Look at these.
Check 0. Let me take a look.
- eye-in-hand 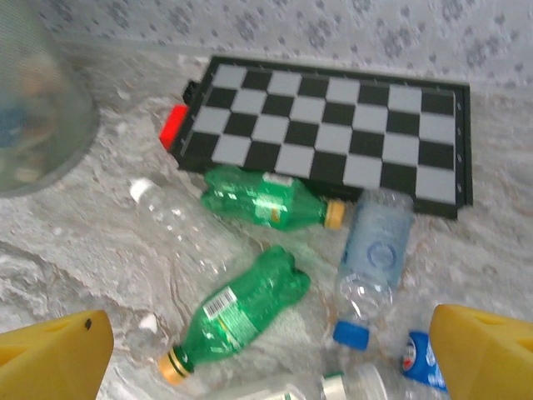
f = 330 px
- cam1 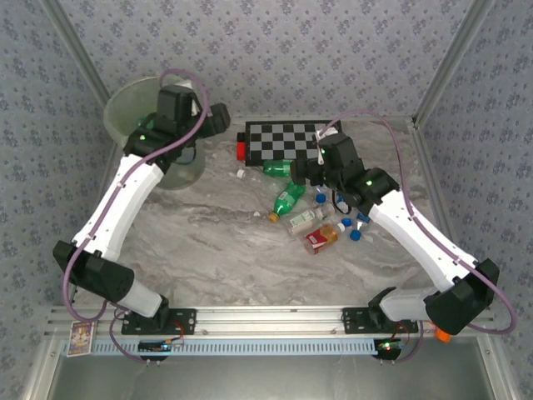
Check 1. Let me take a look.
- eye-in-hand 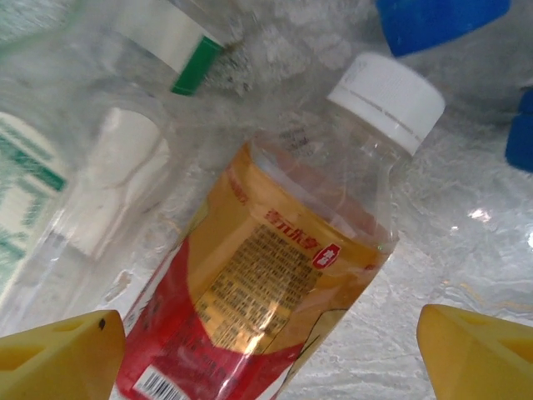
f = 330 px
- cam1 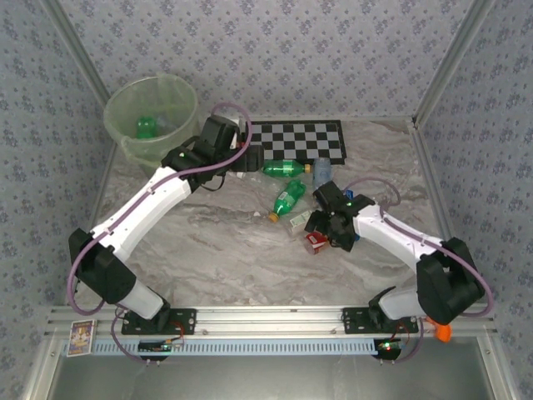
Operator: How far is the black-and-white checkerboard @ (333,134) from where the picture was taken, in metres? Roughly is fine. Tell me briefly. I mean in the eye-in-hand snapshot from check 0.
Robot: 0.40 m from the camera.
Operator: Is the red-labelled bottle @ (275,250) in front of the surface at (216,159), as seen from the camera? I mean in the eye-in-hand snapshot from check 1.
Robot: yes
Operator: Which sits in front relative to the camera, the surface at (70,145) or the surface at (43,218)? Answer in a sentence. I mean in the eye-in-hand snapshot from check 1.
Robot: I'd say the surface at (43,218).
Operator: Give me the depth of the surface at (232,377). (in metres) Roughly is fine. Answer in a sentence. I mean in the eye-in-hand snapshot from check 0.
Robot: I'd say 0.32 m.
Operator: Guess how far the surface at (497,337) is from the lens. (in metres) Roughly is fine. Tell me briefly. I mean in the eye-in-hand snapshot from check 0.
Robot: Roughly 0.07 m.
